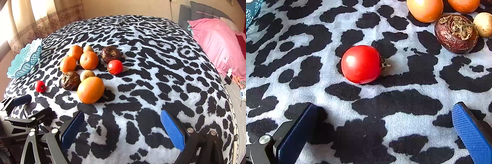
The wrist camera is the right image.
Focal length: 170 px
**Could you tell me the width of the lone red tomato @ column 361, row 64?
(1) 4.5 cm (2) 3.0 cm**
2

**dist the leopard-print cloth @ column 357, row 150 to the lone red tomato @ column 361, row 64?
(1) 8.5 cm (2) 3.9 cm (3) 2.7 cm (4) 5.8 cm**
4

**Depth of the lone red tomato @ column 361, row 64 from the viewer?
(1) 16.1 cm (2) 23.2 cm (3) 11.2 cm (4) 7.8 cm**
3

